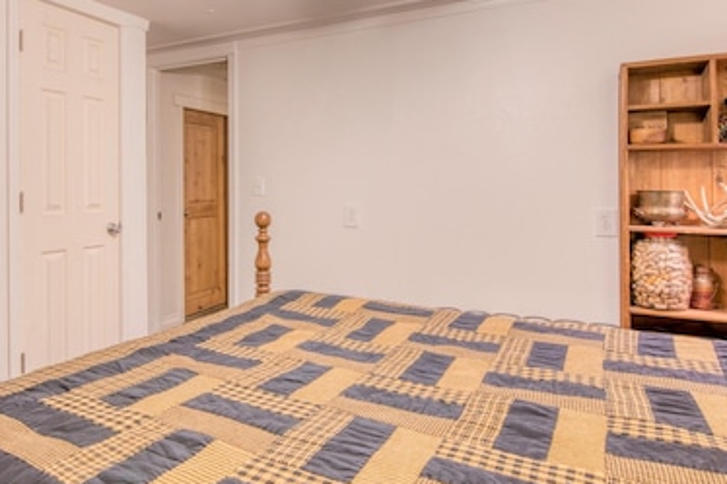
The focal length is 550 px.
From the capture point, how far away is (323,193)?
3.62 meters

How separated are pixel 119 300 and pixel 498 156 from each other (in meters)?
2.41

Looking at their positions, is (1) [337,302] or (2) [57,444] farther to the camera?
(1) [337,302]

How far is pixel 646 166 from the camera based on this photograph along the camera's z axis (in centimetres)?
303

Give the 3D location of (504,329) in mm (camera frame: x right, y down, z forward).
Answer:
(440, 284, 1925)

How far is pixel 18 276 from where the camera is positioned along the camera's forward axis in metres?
2.56

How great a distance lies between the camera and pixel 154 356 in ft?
4.70

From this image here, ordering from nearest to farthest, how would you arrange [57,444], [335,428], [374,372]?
[57,444] < [335,428] < [374,372]

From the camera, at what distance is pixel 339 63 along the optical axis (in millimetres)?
3525

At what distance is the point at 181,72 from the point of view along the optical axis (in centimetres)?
436

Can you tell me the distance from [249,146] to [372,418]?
2.93m

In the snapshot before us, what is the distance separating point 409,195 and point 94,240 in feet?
6.31

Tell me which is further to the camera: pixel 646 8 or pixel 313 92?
pixel 313 92

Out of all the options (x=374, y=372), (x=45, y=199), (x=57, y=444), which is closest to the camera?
(x=57, y=444)

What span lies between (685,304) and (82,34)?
3381 mm

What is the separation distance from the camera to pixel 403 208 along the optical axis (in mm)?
3431

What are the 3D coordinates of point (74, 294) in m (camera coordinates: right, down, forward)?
(-1.68, 0.31, 2.93)

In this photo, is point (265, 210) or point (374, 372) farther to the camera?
point (265, 210)

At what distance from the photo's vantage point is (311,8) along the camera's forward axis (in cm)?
321

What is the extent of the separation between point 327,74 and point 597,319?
6.89ft

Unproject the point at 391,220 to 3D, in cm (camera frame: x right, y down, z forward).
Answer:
(14, -14, 346)

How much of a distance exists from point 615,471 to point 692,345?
3.15 feet

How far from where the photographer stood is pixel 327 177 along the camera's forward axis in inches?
142
